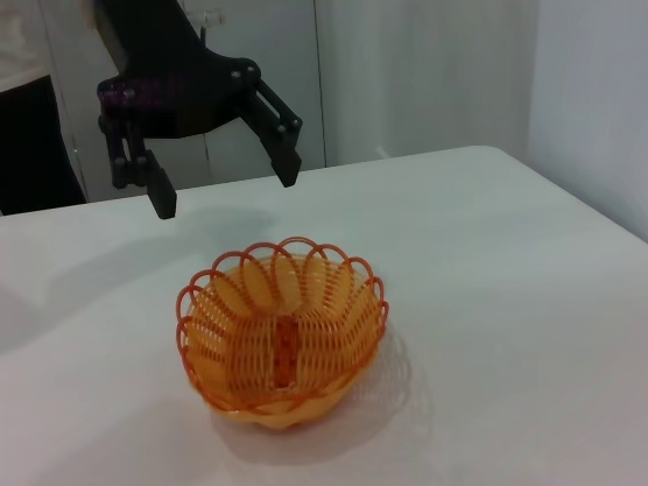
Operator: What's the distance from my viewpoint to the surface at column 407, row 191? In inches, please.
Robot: 30.0 inches
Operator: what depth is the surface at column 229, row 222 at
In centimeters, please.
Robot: 70.6 centimeters
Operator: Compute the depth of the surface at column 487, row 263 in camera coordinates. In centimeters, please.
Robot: 62.1 centimeters
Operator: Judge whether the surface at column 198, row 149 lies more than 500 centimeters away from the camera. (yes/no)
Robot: no
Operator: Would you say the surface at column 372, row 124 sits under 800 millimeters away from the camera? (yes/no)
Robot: no
